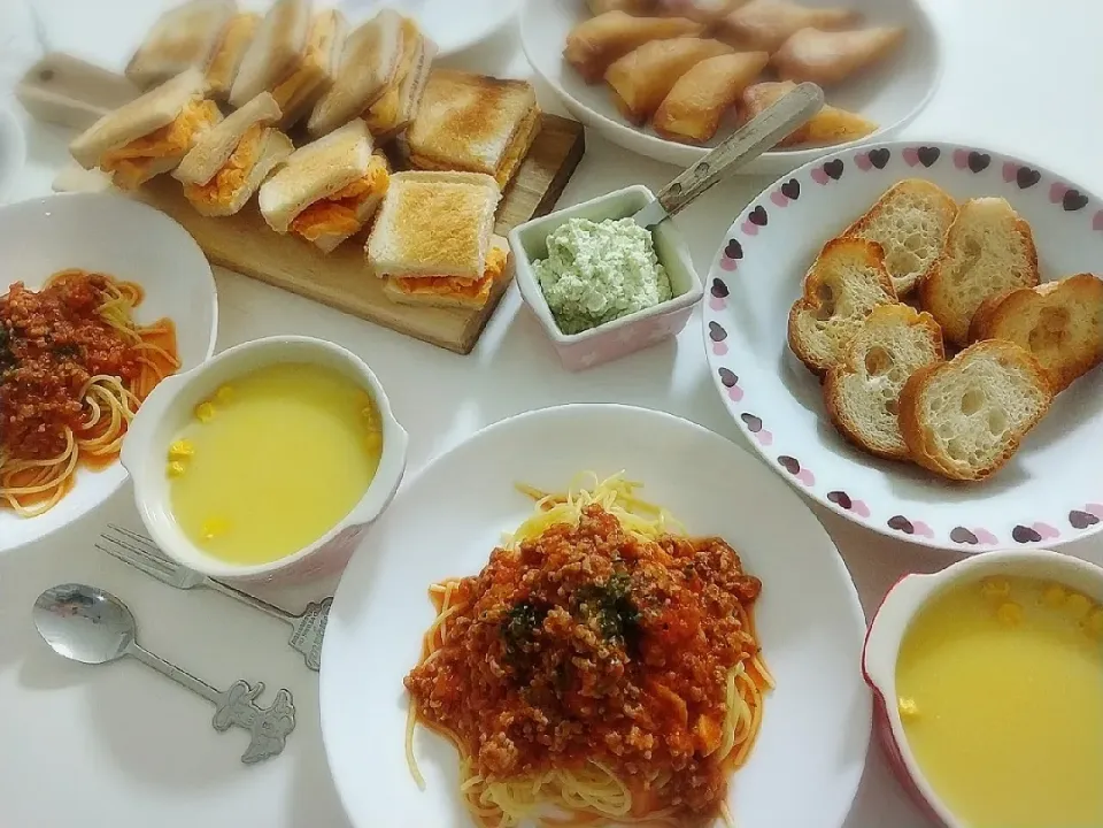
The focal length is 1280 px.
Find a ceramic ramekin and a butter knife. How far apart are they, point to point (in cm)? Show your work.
Ceramic ramekin: pixel (179, 413), depth ≈ 59.8 cm
Butter knife: pixel (733, 152), depth ≈ 62.6 cm
Offset in the image plane ≈ 29.2 cm
Depth offset = 62.6 − 59.8 = 2.8 cm
Straight-line distance = √(offset in the image plane² + depth offset²) = √(29.2² + 2.8²) = 29.3 cm
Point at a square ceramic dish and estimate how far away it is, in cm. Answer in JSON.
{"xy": [622, 327], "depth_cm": 59.8}
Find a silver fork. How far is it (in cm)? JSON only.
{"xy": [192, 579], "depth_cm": 59.4}
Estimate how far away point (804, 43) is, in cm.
70.8
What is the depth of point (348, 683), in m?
0.543
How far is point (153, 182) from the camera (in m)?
0.723
